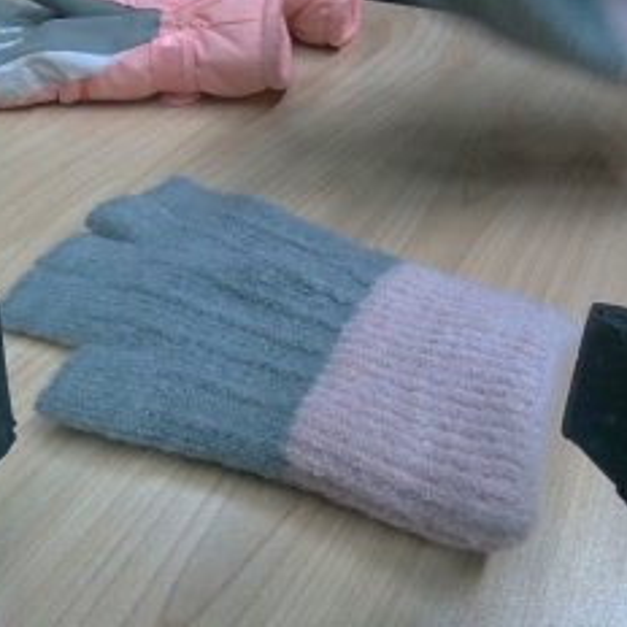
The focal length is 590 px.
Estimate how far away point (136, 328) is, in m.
0.171
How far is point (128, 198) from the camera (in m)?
0.225
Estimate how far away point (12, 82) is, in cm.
29.2
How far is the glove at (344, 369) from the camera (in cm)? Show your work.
Actual span ≈ 15.5 cm
Edges: (30, 270), (546, 433)
Apparent span = √((546 - 30)² + (433 - 270)²) = 541 px
Distance = focal length × actual span / apparent span = 590 × 15.5 / 541 = 16.9 cm
